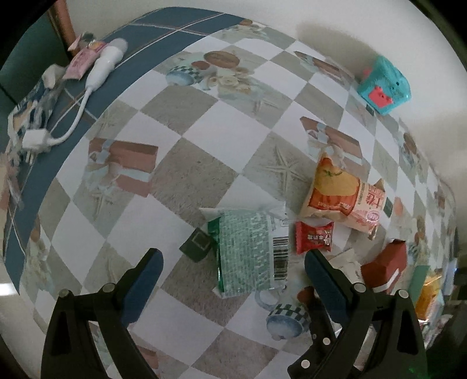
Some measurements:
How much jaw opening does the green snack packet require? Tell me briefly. 52 millimetres
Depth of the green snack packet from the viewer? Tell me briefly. It's 120 millimetres away.
